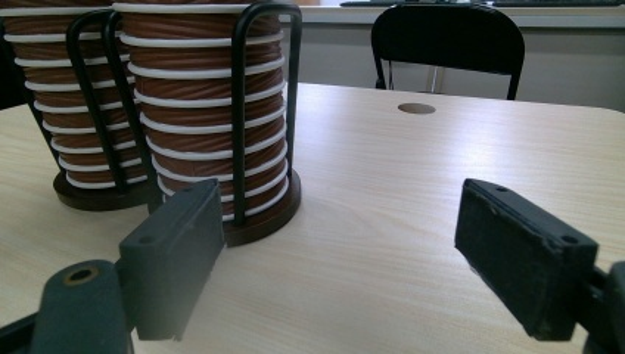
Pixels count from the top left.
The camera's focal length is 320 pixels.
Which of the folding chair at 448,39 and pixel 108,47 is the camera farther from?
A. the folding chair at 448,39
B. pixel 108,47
A.
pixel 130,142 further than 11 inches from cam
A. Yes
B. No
B.
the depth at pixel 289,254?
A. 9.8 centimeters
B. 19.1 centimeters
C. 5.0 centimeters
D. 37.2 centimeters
B.
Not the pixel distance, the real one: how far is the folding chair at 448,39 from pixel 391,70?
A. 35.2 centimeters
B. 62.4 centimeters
B.
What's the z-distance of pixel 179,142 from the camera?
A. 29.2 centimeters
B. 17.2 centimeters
B.
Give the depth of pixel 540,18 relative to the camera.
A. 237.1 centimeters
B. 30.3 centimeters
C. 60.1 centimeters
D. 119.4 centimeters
D.
